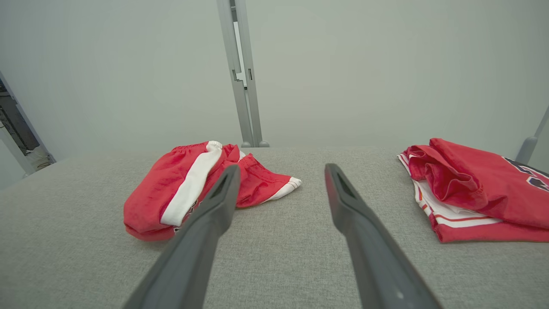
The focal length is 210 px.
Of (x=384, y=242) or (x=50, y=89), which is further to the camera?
(x=50, y=89)

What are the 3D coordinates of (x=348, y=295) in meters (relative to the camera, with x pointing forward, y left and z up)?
(0.189, -0.068, -0.128)

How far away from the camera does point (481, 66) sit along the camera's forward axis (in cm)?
60.8

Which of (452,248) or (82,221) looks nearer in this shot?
(452,248)

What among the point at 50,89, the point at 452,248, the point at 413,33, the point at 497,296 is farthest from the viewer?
the point at 50,89

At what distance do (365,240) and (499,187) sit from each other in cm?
28.0

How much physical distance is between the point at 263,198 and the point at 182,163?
116 mm

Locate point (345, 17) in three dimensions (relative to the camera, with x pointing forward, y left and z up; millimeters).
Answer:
(597, -205, 388)

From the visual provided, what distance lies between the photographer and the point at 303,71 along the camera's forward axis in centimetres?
68.2

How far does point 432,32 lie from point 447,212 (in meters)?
0.587

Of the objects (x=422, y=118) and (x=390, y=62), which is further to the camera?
(x=422, y=118)

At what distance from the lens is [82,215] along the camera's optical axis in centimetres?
31.4

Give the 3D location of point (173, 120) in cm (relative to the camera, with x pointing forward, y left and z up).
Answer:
(82.3, 38.8, 12.9)

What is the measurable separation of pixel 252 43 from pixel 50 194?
61.7cm

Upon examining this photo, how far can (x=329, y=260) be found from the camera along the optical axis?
0.720 feet

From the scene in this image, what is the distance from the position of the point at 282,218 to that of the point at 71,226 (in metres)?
0.304

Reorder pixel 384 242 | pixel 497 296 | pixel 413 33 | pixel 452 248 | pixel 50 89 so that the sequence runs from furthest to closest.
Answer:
pixel 50 89
pixel 413 33
pixel 452 248
pixel 497 296
pixel 384 242

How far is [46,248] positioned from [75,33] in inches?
31.68

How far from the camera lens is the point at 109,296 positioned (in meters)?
0.207

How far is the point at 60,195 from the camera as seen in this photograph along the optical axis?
37.1 centimetres

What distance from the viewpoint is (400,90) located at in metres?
0.671

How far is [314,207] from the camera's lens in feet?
0.935

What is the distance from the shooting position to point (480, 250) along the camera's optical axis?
0.214 m
